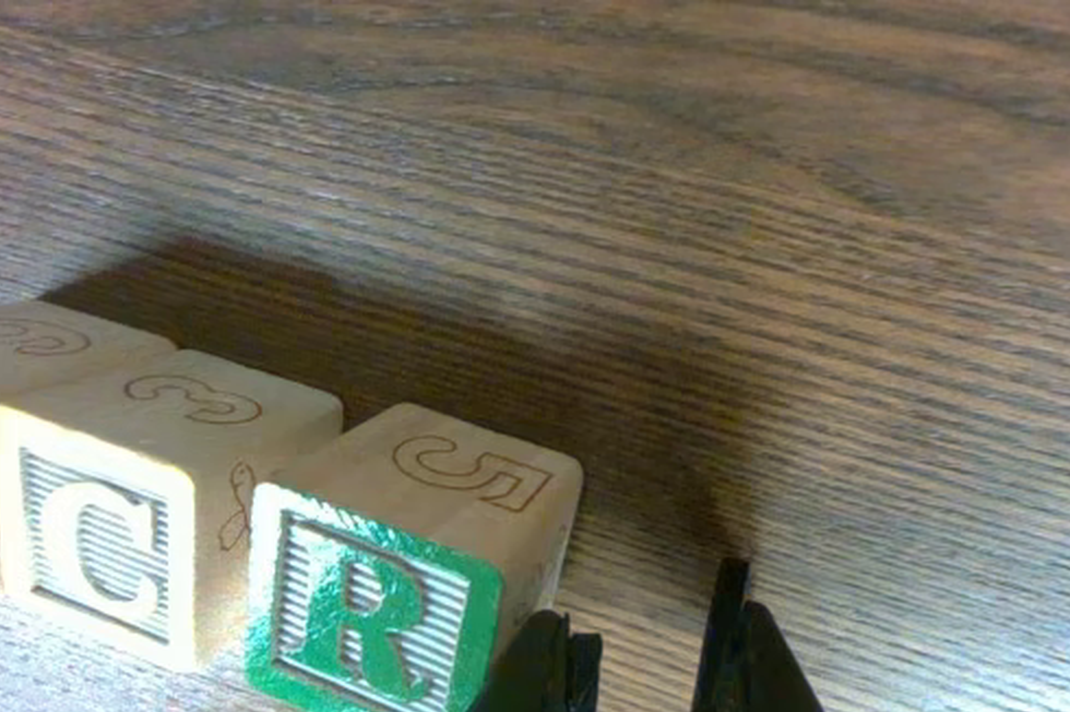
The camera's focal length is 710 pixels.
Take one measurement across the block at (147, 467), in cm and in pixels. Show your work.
True size ~ 4.0 cm
Edge pixels: (80, 629), (195, 352)
Size in pixels = sqrt((195 - 80)**2 + (629 - 352)**2) = 300 px
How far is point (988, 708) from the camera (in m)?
0.095
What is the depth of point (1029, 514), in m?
0.086
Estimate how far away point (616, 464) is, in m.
0.098
